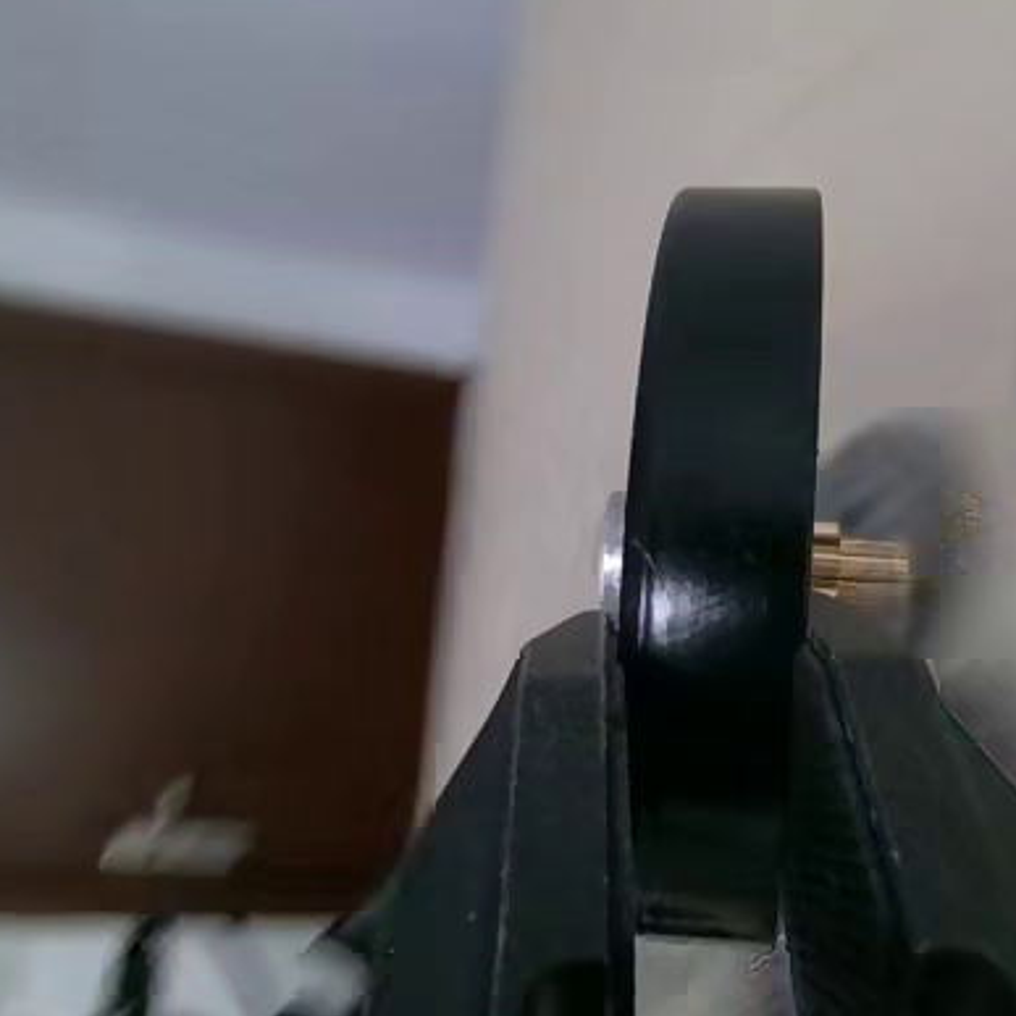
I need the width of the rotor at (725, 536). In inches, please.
0.6 inches.
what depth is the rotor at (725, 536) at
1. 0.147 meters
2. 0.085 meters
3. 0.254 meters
2
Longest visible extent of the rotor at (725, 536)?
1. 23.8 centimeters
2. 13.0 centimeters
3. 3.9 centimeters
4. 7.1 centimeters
4
